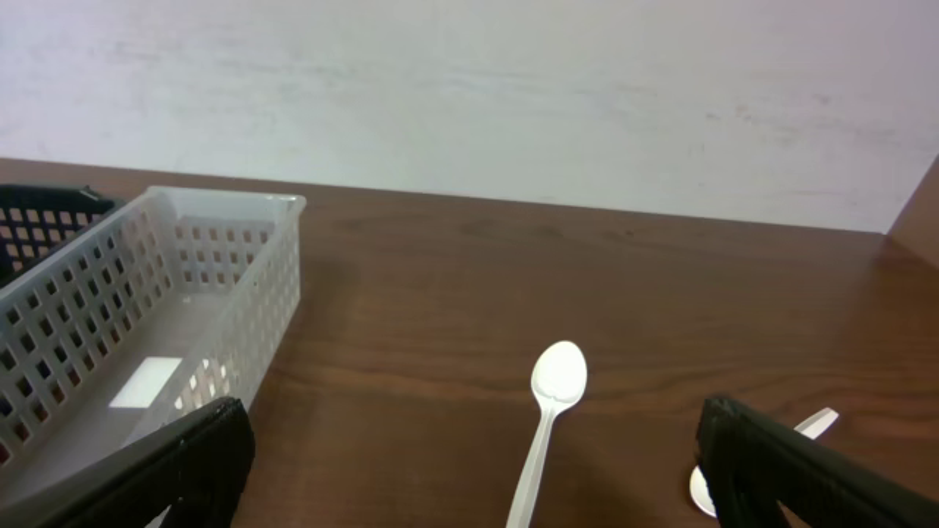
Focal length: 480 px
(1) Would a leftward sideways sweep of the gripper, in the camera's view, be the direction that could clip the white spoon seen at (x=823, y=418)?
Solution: no
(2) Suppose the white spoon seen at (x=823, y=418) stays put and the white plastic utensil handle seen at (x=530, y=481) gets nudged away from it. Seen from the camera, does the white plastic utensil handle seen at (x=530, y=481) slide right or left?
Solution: left
